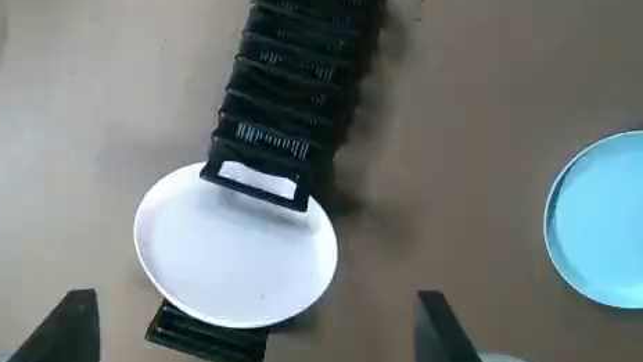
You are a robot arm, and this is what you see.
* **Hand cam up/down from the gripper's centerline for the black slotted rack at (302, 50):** Up
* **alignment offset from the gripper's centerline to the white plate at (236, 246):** Left by 4 cm / down by 11 cm
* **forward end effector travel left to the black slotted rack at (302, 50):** 37 cm
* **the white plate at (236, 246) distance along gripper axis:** 33 cm
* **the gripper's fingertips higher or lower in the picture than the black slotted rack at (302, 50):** Lower
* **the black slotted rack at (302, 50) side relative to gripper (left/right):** Right
